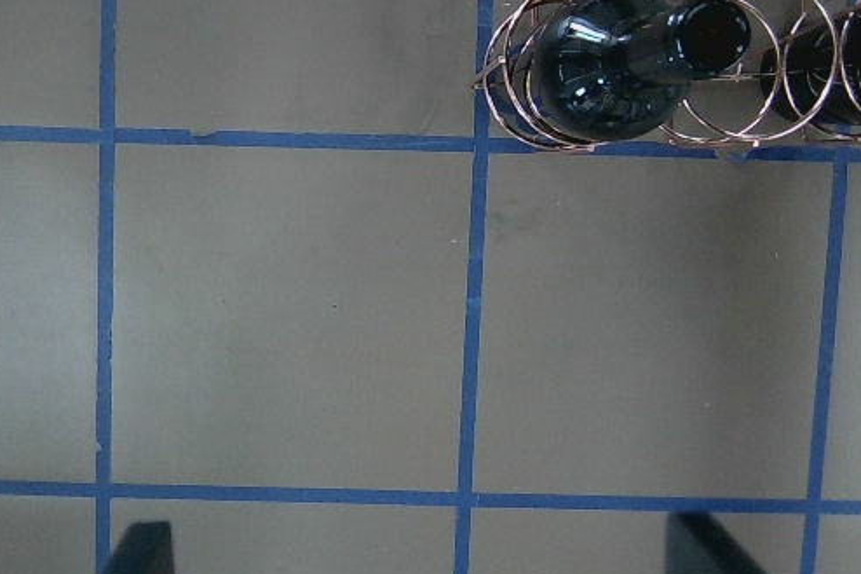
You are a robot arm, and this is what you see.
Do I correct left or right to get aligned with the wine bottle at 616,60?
right
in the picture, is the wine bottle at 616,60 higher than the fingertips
yes
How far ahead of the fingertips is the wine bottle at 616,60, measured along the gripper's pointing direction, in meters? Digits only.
0.189
